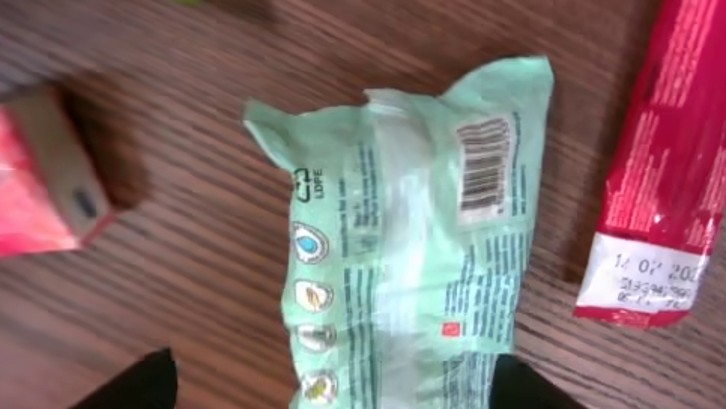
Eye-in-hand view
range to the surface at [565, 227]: 16.3 centimetres.
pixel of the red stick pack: [690, 109]
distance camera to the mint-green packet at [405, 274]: 13.5 centimetres.
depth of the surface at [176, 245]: 18.5 centimetres.
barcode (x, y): [484, 164]
